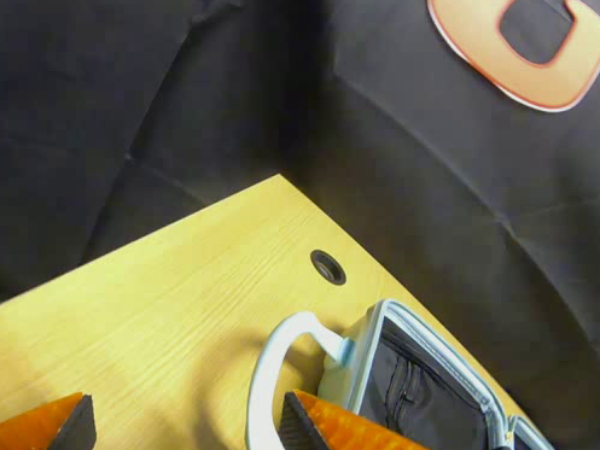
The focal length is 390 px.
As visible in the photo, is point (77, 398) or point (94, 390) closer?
point (77, 398)

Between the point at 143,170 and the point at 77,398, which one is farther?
the point at 143,170

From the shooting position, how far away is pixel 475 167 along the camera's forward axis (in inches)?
21.96

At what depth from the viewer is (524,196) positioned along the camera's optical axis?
546 millimetres

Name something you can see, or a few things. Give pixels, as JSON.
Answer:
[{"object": "open suitcase", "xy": [431, 393]}]

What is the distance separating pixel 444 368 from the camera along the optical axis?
40.0cm

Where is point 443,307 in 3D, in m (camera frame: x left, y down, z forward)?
(-0.256, 0.153, 0.627)

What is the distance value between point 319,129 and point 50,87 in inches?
17.11

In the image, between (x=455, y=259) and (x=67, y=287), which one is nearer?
(x=67, y=287)

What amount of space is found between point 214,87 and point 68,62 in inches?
9.97

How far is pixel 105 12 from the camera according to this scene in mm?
447

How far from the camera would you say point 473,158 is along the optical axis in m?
0.555

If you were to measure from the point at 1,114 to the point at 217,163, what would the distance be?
1.269 ft

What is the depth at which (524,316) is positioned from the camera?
586 millimetres

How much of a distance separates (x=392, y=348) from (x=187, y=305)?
0.751ft

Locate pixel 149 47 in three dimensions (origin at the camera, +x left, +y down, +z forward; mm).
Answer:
(221, -329, 525)

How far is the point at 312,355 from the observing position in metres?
0.350

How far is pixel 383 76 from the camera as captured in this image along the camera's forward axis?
0.558 meters
